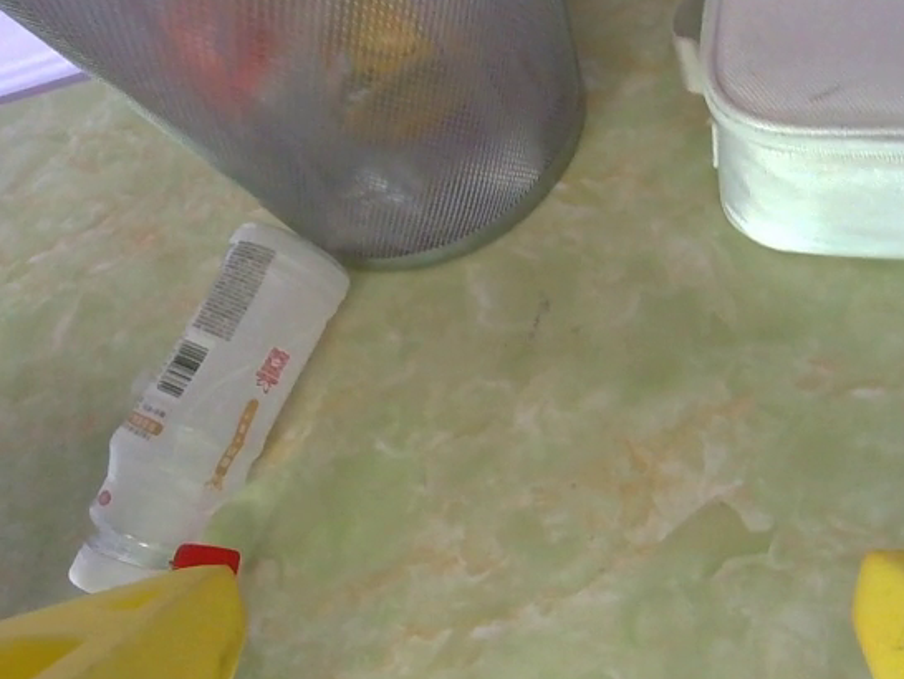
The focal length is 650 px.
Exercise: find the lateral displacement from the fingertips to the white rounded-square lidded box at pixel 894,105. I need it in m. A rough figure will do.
0.13 right
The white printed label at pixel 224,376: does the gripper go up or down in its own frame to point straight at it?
down
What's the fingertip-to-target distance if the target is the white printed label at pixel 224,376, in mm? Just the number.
277
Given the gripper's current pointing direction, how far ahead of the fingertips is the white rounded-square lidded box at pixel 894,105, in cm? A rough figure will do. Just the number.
18
